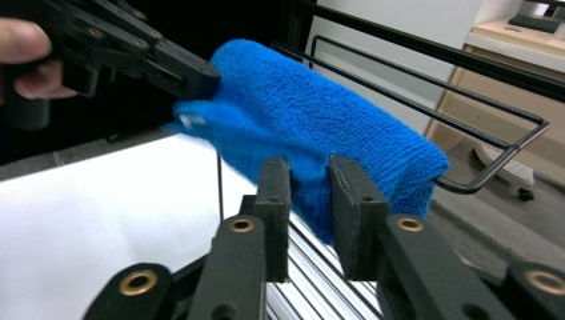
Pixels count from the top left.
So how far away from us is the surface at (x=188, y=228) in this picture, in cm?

40.3 cm.

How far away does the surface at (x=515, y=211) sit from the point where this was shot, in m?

1.367 m.

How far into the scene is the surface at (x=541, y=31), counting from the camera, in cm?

108.2 cm.

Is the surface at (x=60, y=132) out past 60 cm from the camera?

Yes.

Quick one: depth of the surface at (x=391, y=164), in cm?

11.4 cm.

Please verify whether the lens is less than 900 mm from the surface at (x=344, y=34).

No.

